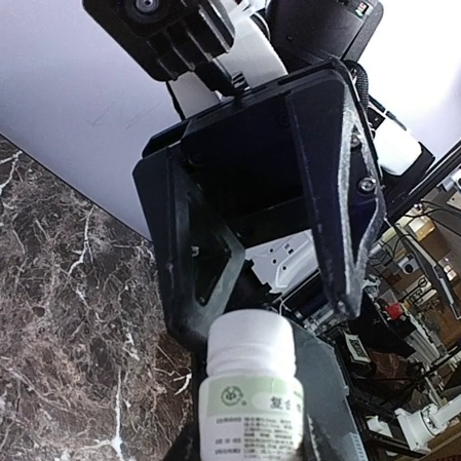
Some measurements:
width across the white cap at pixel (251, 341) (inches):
1.0
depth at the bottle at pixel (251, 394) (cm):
8.0
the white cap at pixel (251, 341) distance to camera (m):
0.093
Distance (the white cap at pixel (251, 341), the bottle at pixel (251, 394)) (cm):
1.6
